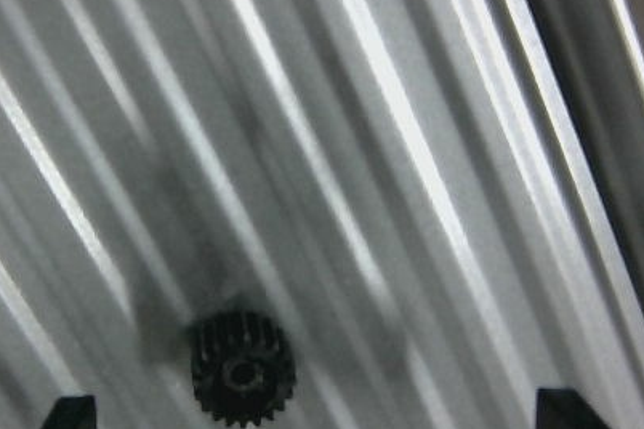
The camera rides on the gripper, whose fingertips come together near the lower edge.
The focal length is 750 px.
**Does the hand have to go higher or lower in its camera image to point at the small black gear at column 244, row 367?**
up

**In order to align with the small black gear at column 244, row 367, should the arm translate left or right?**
left

